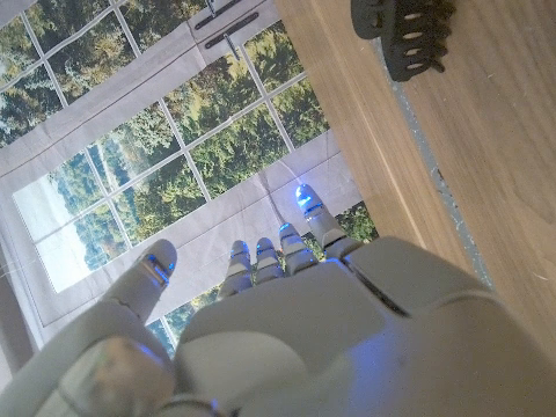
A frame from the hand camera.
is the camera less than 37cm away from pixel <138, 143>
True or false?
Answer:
false
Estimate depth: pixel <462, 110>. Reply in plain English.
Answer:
That's 20.6cm.
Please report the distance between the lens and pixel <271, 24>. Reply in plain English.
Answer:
53.3cm or so.
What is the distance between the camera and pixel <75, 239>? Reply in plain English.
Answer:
Its depth is about 53.0cm.
